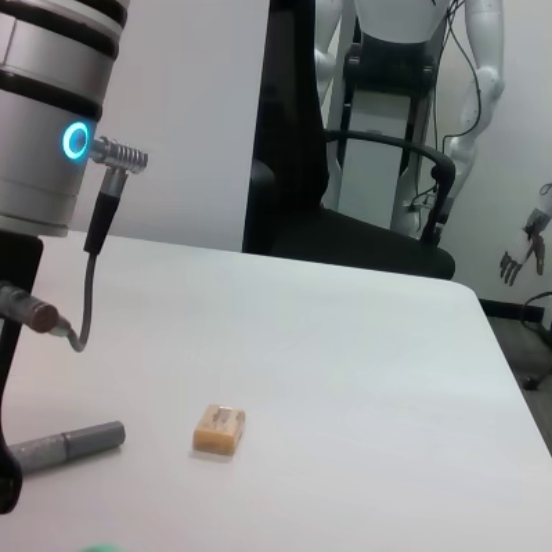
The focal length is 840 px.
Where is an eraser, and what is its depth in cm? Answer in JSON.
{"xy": [219, 428], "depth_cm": 45.6}
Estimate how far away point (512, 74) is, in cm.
274.8
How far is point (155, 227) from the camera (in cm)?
86.8
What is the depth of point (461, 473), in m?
0.47
